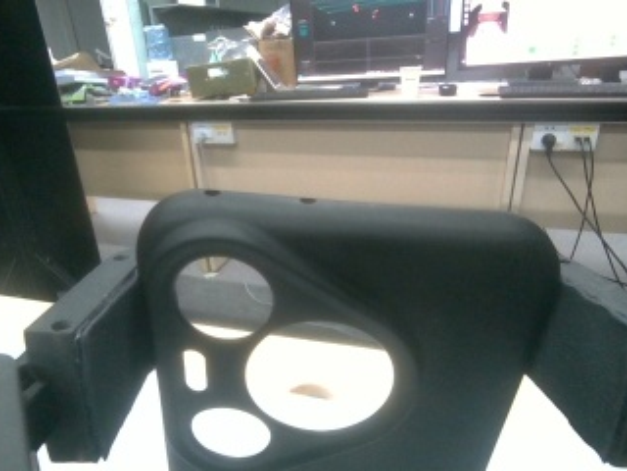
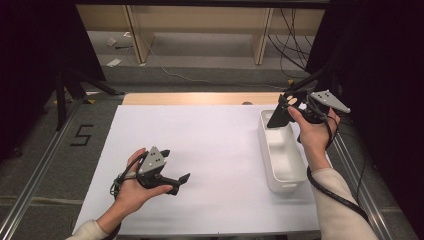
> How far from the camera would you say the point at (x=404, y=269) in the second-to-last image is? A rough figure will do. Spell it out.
Eight centimetres.
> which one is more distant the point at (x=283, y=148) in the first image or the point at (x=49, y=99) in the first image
The point at (x=283, y=148) in the first image.
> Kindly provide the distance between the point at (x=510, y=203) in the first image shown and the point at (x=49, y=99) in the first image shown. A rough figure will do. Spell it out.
One hundred forty-nine centimetres.
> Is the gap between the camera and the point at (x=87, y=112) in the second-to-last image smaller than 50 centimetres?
No.
